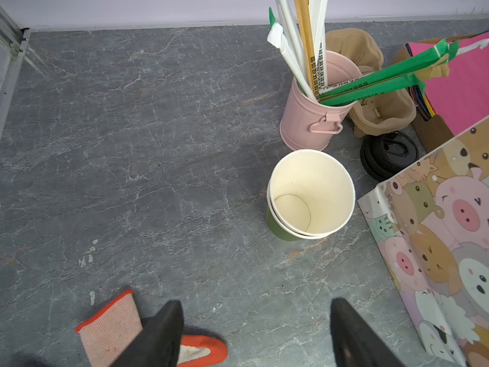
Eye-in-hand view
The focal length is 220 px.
- Hey, is the green paper cup @ (309, 194) within 50 cm of your fingertips right now?
= yes
